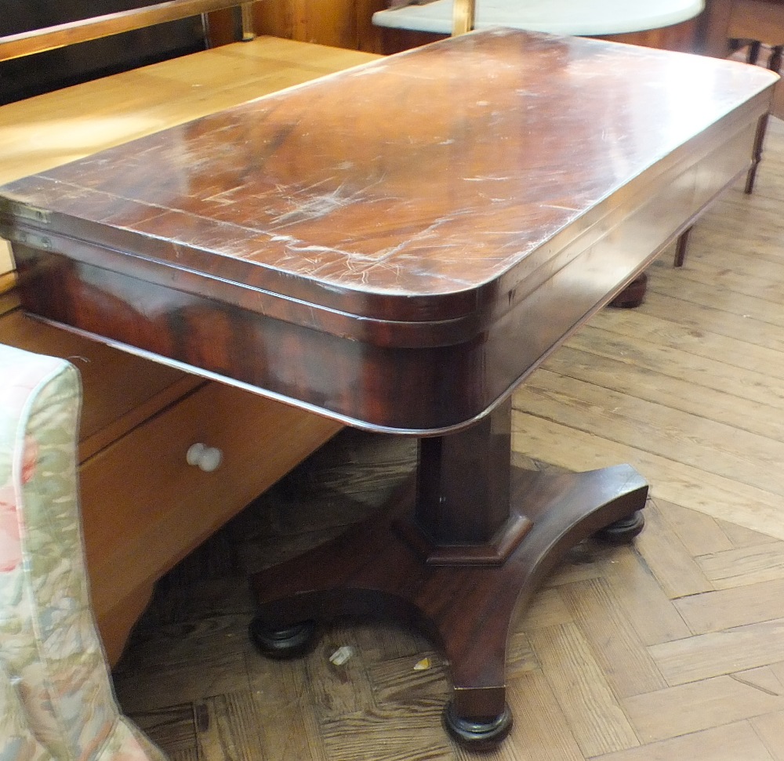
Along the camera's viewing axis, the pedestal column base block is 1.7 m out.
